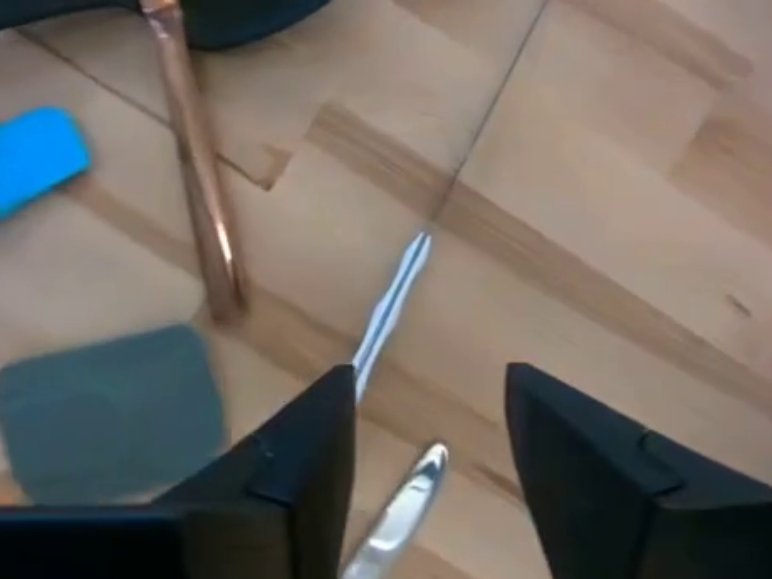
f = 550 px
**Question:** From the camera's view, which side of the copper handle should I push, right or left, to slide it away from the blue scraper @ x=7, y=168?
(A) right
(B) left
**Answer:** B

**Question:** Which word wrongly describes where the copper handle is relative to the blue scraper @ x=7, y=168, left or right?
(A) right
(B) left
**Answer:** B

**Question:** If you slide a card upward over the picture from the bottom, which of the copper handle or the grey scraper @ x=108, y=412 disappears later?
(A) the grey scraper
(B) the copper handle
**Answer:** B

